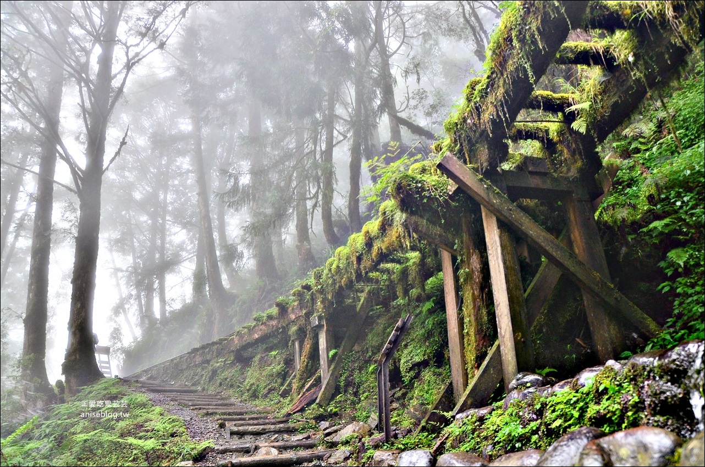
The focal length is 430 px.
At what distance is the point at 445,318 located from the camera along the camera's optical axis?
7883 mm

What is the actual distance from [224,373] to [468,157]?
1270 centimetres

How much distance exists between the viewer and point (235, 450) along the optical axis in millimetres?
6637

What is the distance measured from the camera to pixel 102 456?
21.3 feet

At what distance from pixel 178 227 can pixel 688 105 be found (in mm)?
33135

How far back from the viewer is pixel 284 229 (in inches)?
832

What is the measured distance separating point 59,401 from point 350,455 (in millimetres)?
9822

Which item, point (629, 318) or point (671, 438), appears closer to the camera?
point (671, 438)

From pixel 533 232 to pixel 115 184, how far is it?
106 feet

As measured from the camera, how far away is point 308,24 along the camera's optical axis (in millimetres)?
18094

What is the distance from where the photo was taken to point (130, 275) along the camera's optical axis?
26859 mm

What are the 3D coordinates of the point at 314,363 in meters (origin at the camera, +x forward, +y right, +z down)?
(10.84, -0.95, 3.27)

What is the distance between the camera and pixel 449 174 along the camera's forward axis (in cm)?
533

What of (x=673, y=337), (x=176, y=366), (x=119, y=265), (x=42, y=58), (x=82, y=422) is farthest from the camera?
(x=119, y=265)

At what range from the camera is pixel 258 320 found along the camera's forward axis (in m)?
13.2

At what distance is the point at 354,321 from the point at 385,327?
0.73 metres

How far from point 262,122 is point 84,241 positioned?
19.9m

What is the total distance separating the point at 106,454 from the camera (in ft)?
21.4

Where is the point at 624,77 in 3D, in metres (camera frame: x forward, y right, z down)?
(4.76, 3.00, -1.72)

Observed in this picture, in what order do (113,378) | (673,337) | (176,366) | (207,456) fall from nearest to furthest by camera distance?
(673,337)
(207,456)
(113,378)
(176,366)

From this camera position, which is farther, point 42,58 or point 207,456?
point 42,58

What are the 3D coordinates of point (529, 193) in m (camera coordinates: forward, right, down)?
(5.74, 2.36, -0.54)

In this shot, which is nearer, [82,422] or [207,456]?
[207,456]
